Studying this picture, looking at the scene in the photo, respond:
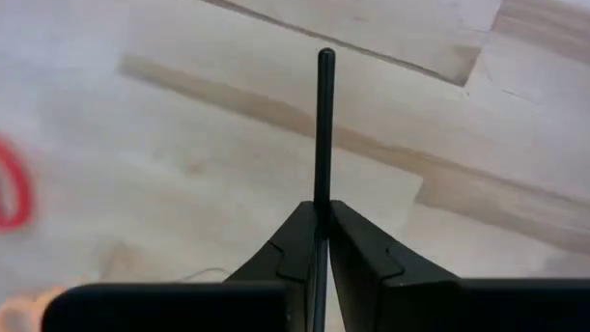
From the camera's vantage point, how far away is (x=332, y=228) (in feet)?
0.32

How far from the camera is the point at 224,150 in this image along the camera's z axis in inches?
6.22

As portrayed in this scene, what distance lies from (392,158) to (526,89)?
65mm

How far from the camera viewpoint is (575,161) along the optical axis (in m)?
0.14

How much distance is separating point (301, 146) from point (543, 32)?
115mm

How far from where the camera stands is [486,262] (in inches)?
6.28

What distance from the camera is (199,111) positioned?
0.506 ft

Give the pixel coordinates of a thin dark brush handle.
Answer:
[325, 138]

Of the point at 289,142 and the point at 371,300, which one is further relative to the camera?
the point at 289,142

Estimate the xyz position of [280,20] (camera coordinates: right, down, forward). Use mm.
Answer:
(-6, -65, 140)

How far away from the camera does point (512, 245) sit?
15.6 cm

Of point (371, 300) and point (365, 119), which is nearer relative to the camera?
point (371, 300)

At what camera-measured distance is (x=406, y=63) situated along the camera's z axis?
0.458 ft

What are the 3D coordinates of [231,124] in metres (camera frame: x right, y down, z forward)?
(-0.031, -0.021, 0.154)

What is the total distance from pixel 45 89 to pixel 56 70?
0.01 m

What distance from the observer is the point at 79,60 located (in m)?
0.15
